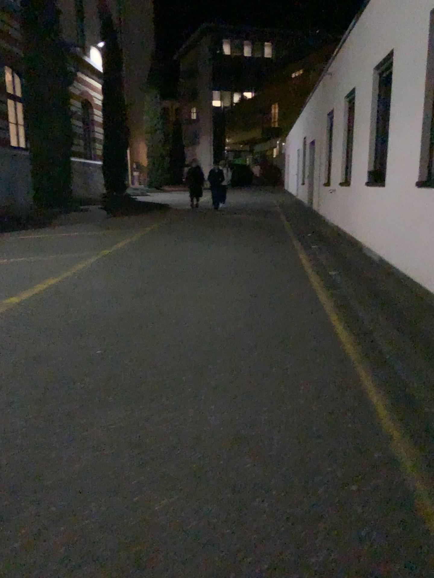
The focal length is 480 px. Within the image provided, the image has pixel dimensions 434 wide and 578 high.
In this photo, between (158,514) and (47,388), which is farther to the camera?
(47,388)

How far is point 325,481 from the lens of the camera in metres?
2.19

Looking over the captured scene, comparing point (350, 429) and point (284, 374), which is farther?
point (284, 374)

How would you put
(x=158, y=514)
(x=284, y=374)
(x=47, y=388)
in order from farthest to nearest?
(x=284, y=374) > (x=47, y=388) > (x=158, y=514)

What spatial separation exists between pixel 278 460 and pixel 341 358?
1480 millimetres

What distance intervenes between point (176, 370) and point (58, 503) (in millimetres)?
1431

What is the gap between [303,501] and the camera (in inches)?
81.0

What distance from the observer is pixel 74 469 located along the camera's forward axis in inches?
87.2

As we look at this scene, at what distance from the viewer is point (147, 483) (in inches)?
84.3

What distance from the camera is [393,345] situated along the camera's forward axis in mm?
3873

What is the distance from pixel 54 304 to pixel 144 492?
299 cm

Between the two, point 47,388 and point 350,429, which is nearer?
point 350,429

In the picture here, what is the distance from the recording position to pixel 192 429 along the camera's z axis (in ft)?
8.52

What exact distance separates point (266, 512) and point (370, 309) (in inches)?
125

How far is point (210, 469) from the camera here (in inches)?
88.7

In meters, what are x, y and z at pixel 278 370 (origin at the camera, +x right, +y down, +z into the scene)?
(0.44, 0.63, 3.41)

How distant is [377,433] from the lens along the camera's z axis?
2.62 m

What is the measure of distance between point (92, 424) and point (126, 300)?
242 centimetres

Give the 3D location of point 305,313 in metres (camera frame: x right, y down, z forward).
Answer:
(0.87, 0.31, 4.69)

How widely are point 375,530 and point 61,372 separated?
7.19 feet

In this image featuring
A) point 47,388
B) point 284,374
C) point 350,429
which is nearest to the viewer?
point 350,429

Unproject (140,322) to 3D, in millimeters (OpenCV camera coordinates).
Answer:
(-681, 361, 4285)

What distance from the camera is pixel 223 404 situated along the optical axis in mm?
2887
